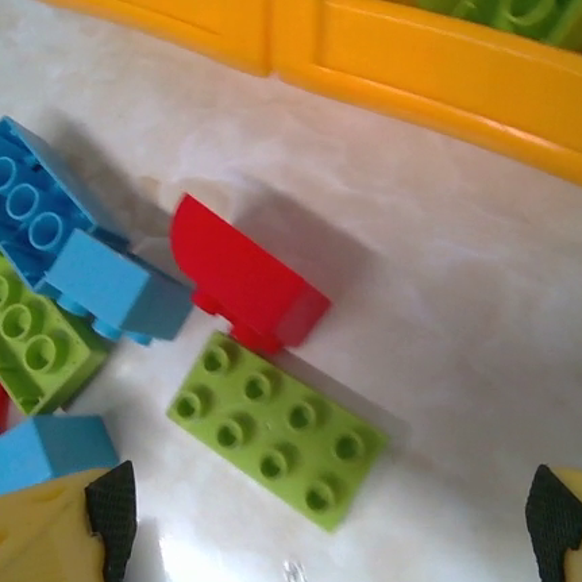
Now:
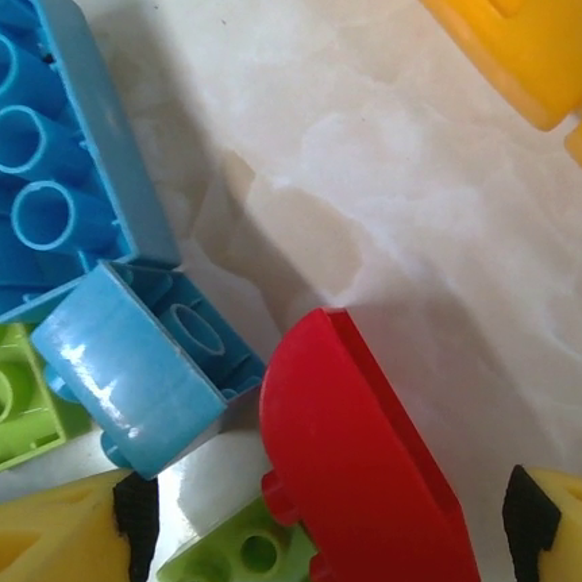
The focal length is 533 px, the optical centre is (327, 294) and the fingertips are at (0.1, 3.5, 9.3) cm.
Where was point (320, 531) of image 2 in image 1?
[227, 298]
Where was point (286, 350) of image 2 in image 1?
[177, 218]
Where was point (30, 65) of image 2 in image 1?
[23, 166]
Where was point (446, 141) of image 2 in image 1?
[252, 120]
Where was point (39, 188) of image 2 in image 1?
[41, 218]
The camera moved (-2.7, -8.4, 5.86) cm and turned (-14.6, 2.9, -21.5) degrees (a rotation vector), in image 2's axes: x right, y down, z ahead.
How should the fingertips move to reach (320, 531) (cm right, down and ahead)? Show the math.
In image 1: (227, 298)
Lens distortion: small
Without the rotation = (227, 298) rotated by (14.6, -2.9, 21.5) degrees = (227, 117)
Disparity in y = 117 - 531 = -414 px
Pixels from centre = 117 - 294 = -177 px
Depth = (focal length * move down - pixels from centre * move ahead) / disparity = (533 * (-8.4) - (-177) * 5.86) / (-414) = (-4477.2 - (-1037.22)) / (-414) = -3439.98 / (-414) = 8.3 cm
Right of the camera = (x - centre x) * depth / focal length = (320 - 327) * 8.3 / 533 = -0.1 cm
Down from the camera = (y - centre y) * depth / focal length = (531 - 294) * 8.3 / 533 = 3.7 cm
Offset = (right, down, depth) - fingertips = (-0.1, 3.7, 8.3) - (0.1, 3.5, 9.3) = (-0.2, 0.2, -1.0) cm
Would closing now pinch that exact spot? yes
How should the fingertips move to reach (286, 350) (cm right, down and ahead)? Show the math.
In image 1: (177, 218)
Lens distortion: small
Without the rotation = (177, 218) rotated by (14.6, -2.9, 21.5) degrees = (203, 9)
Disparity in y = 9 - 350 = -341 px
Pixels from centre = 9 - 294 = -285 px
Depth = (focal length * move down - pixels from centre * move ahead) / disparity = (533 * (-8.4) - (-285) * 5.86) / (-341) = (-4477.2 - (-1670.1)) / (-341) = -2807.1 / (-341) = 8.2 cm
Right of the camera = (x - centre x) * depth / focal length = (286 - 327) * 8.2 / 533 = -0.6 cm
Down from the camera = (y - centre y) * depth / focal length = (350 - 294) * 8.2 / 533 = 0.9 cm
Offset = (right, down, depth) - fingertips = (-0.6, 0.9, 8.2) - (0.1, 3.5, 9.3) = (-0.7, -2.6, -1.1) cm
Would closing now pinch that exact spot? no
